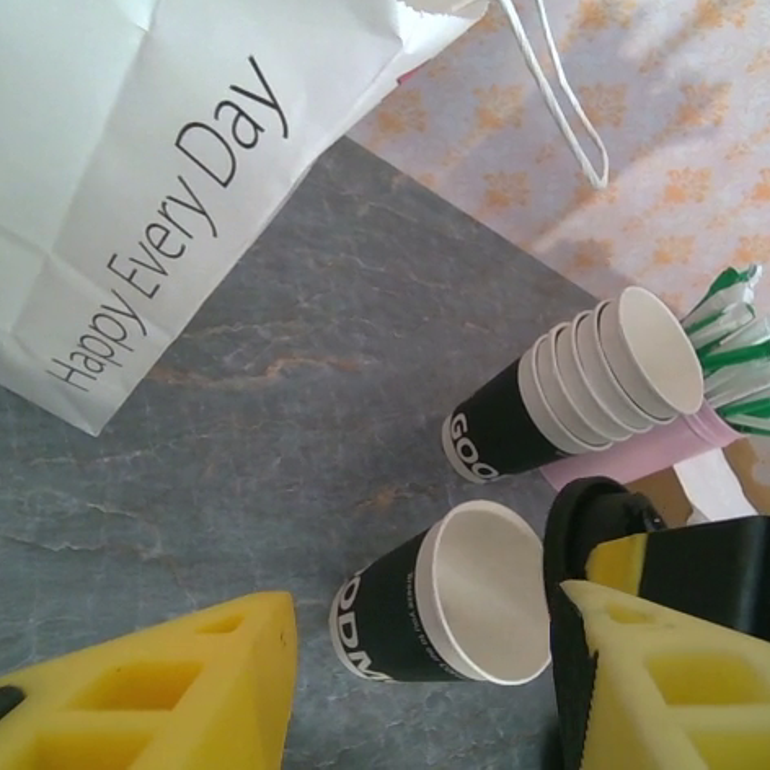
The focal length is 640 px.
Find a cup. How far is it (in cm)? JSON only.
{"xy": [400, 615], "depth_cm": 31.2}
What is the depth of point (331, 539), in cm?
39.5
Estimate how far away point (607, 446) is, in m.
0.42
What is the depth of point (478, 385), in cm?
55.7
